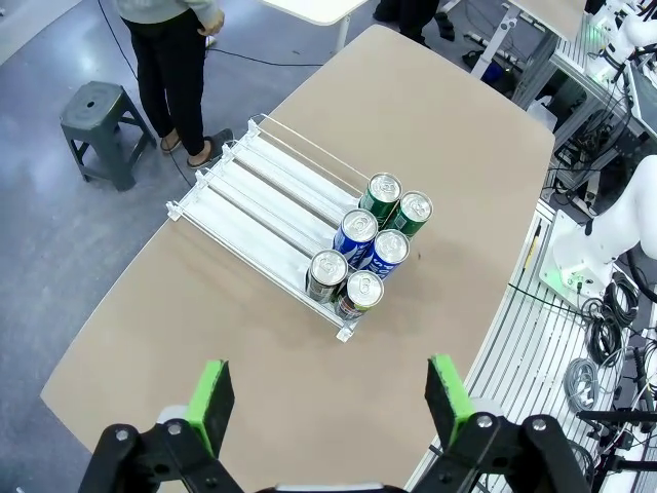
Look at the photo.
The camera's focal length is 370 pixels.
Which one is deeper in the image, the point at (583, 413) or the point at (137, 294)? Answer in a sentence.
That would be the point at (583, 413).
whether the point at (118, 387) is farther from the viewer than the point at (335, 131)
No.
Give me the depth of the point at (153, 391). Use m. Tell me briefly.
Maybe 0.515 meters.
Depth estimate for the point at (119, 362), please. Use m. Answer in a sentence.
It's about 0.521 meters away.
